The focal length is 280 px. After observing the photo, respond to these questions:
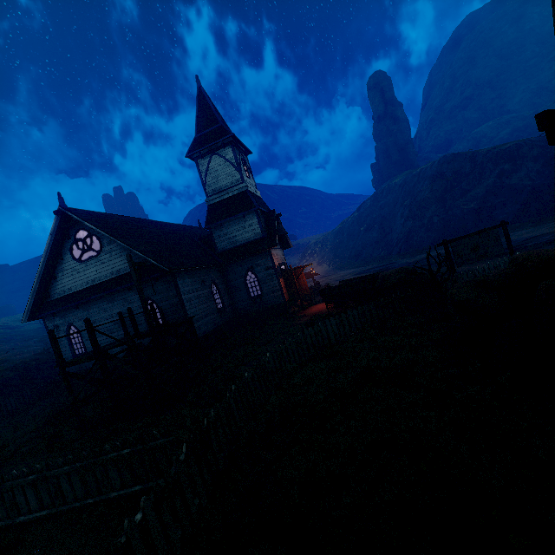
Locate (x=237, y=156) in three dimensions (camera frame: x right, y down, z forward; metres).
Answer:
(-2.99, -8.96, 20.56)

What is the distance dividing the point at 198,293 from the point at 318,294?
41.6ft

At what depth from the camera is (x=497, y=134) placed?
65.1 metres

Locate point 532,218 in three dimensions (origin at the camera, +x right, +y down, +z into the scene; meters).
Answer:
(26.50, -6.16, 28.80)

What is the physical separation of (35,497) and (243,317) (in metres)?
15.7

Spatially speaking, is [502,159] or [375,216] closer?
[502,159]

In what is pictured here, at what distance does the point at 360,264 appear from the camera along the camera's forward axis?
48906 mm

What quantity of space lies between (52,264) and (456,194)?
4401 centimetres

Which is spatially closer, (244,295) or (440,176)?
(244,295)

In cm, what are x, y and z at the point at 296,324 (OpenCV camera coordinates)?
(107, 271, 1588)

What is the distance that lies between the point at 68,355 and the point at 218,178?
610 inches

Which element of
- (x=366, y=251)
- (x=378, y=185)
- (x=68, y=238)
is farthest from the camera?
(x=378, y=185)

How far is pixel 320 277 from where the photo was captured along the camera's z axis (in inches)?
1795

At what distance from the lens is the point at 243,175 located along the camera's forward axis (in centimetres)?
2059

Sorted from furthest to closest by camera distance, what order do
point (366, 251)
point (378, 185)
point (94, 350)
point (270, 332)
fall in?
point (378, 185) → point (366, 251) → point (270, 332) → point (94, 350)

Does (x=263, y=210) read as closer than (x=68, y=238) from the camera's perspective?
No

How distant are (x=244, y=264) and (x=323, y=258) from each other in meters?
43.7

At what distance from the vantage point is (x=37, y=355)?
24812mm

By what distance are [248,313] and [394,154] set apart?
65.0 metres

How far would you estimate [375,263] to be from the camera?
4072cm

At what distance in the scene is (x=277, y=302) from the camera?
66.0 feet

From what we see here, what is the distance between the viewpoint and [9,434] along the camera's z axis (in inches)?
435

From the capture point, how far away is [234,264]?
20.6 m
